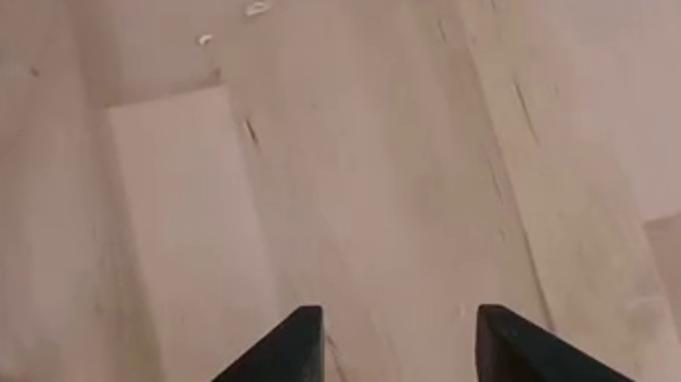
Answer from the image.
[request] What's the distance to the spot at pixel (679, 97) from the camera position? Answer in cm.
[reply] ~25.5 cm
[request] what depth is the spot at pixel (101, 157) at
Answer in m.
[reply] ~0.220 m
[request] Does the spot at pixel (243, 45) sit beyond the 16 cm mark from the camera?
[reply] Yep
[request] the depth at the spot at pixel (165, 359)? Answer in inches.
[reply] ~8.2 in
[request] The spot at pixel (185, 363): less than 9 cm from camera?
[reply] Nope
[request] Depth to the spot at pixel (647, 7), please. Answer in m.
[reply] ~0.262 m
